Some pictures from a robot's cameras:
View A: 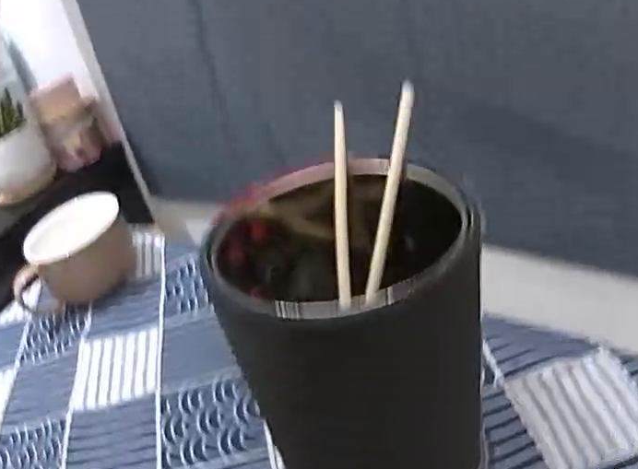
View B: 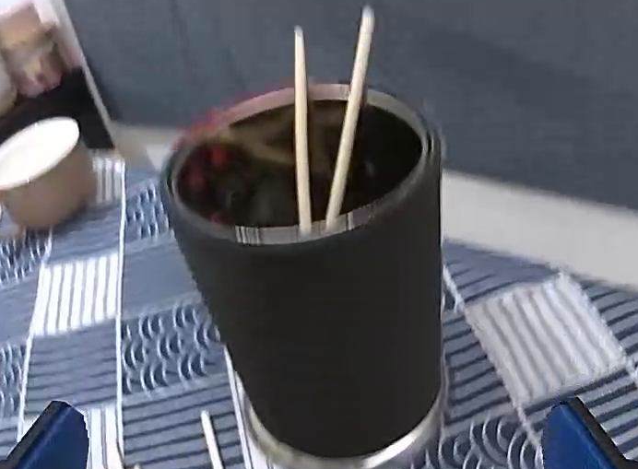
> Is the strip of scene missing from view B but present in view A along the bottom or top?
Top.
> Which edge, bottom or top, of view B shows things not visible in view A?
Bottom.
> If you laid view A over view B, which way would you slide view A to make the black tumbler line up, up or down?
Up.
